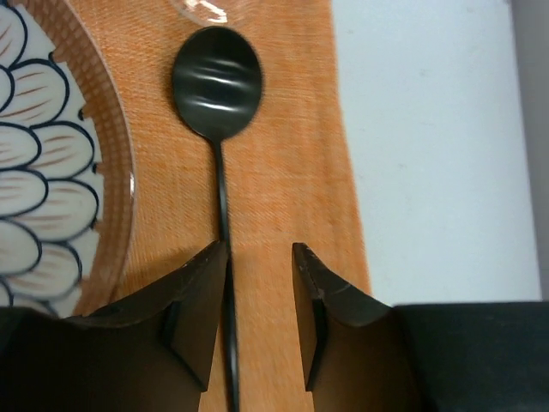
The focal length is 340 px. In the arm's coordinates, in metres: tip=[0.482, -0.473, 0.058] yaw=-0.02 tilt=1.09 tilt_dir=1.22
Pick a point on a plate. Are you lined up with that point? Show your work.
Plate: pixel (67, 159)
Where the gripper would land if lowered vertically: (232, 247)
Offset right in the image ≈ -0.077 m
Offset up in the image ≈ 0.034 m
Image right, in the arm's axes = (cos(yaw), sin(yaw)) = (cos(-0.02), sin(-0.02)) = (1.000, -0.020)
Image up, in the arm's axes = (-sin(yaw), cos(yaw)) = (0.020, 1.000)
Move = offset right * image right + offset up * image up = -0.077 * (1.000, -0.020) + 0.034 * (0.020, 1.000) = (-0.076, 0.036) m
Target = tip + move = (0.482, -0.473) + (-0.076, 0.036) = (0.406, -0.437) m
Length of the move = sqrt((-0.076)^2 + 0.036^2) = 0.084 m
Lined up (within 0.02 m)? 0.084 >= 0.02, so no
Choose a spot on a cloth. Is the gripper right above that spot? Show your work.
Cloth: pixel (290, 186)
Where the gripper would land if lowered vertically: (232, 247)
Offset right in the image ≈ 0.035 m
Offset up in the image ≈ 0.035 m
Image right, in the arm's axes = (cos(yaw), sin(yaw)) = (cos(-0.02), sin(-0.02)) = (1.000, -0.020)
Image up, in the arm's axes = (-sin(yaw), cos(yaw)) = (0.020, 1.000)
Move = offset right * image right + offset up * image up = 0.035 * (1.000, -0.020) + 0.035 * (0.020, 1.000) = (0.036, 0.034) m
Target = tip + move = (0.482, -0.473) + (0.036, 0.034) = (0.518, -0.439) m
Length of the move = sqrt(0.036^2 + 0.034^2) = 0.050 m
Lined up (within 0.02 m)? 0.050 >= 0.02, so no
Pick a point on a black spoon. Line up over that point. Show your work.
Black spoon: pixel (216, 76)
Where the gripper would land if lowered vertically: (232, 247)
Offset right in the image ≈ -0.017 m
Offset up in the image ≈ 0.083 m
Image right, in the arm's axes = (cos(yaw), sin(yaw)) = (cos(-0.02), sin(-0.02)) = (1.000, -0.020)
Image up, in the arm's axes = (-sin(yaw), cos(yaw)) = (0.020, 1.000)
Move = offset right * image right + offset up * image up = -0.017 * (1.000, -0.020) + 0.083 * (0.020, 1.000) = (-0.015, 0.083) m
Target = tip + move = (0.482, -0.473) + (-0.015, 0.083) = (0.467, -0.390) m
Length of the move = sqrt((-0.015)^2 + 0.083^2) = 0.084 m
Lined up before moving (within 0.02 m)? 0.084 >= 0.02, so no
